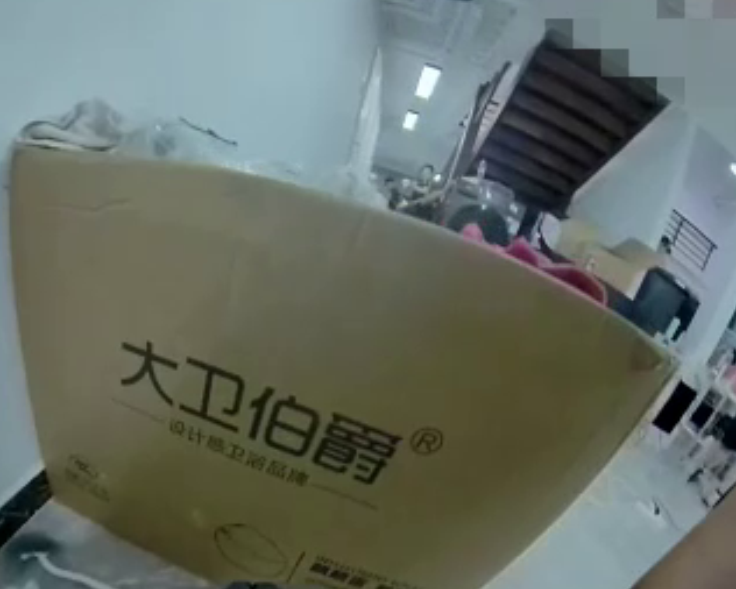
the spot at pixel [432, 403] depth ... 33.0 centimetres
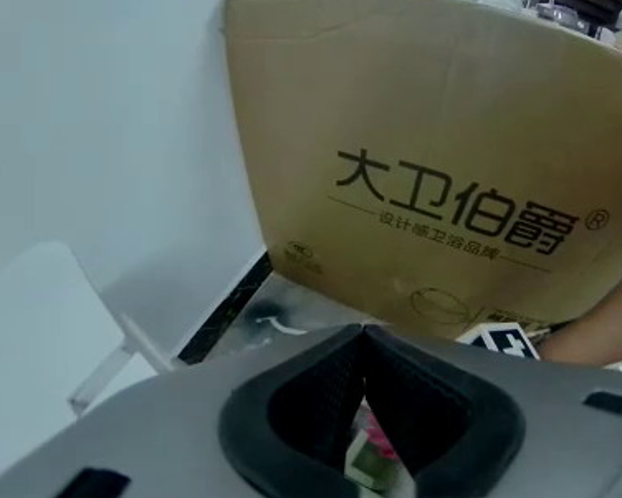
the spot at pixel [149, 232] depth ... 37.2 centimetres
